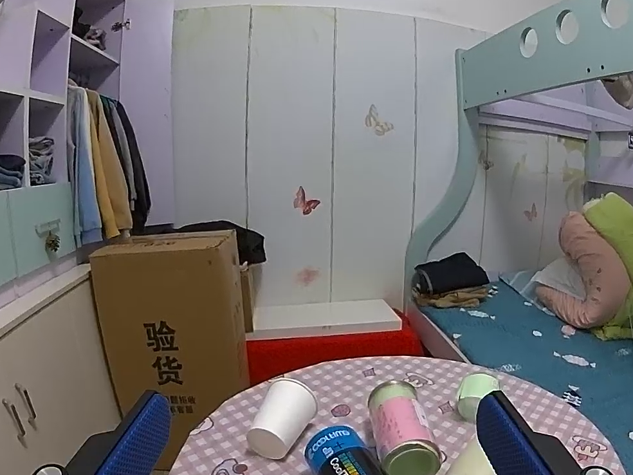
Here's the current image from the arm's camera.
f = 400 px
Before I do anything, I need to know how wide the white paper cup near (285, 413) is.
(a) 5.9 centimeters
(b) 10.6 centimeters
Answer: a
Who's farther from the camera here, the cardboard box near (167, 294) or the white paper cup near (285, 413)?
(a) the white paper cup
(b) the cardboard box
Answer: b
